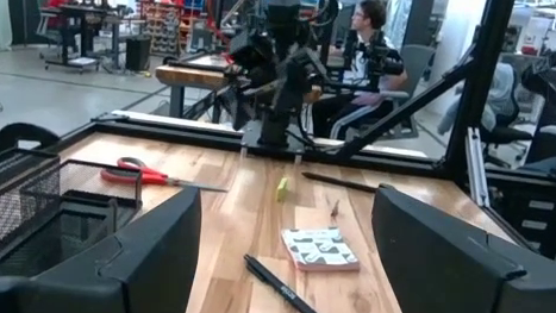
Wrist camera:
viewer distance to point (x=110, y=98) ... 3714 mm
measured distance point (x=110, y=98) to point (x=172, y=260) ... 4038 mm
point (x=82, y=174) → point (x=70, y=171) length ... 16 mm
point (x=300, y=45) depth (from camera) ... 589 mm
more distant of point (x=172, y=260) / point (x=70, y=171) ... point (x=70, y=171)
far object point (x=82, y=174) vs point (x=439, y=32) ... point (x=439, y=32)
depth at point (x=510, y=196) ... 706 mm
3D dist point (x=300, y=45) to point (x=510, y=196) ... 462 mm
